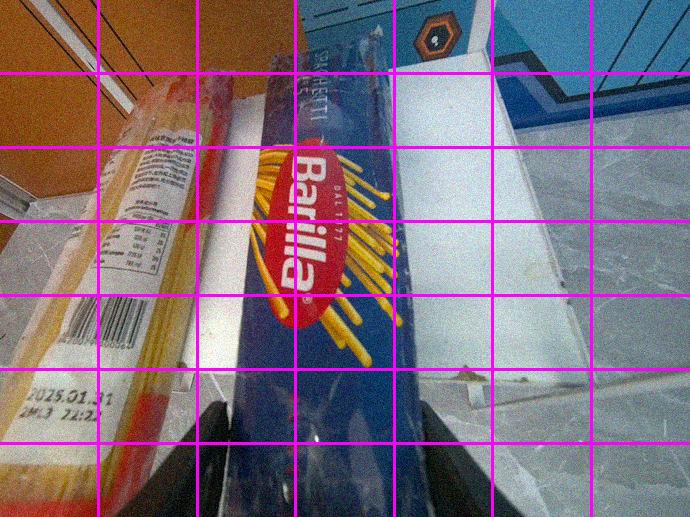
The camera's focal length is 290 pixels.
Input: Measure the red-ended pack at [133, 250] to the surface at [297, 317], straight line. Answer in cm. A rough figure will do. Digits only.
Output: 10
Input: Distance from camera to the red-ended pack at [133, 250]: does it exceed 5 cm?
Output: Yes
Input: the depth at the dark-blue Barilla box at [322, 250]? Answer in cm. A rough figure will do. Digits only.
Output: 10
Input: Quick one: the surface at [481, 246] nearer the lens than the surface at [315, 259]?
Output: No
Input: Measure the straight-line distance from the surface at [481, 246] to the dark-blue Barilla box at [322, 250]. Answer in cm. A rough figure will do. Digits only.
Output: 8
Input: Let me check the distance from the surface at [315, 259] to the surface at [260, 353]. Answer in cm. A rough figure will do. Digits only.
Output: 3
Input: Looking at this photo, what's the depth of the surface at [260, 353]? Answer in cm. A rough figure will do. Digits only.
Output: 9
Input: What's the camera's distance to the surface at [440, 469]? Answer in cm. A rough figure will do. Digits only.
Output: 8
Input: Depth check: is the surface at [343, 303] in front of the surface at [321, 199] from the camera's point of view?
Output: Yes
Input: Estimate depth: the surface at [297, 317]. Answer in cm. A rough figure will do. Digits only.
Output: 9
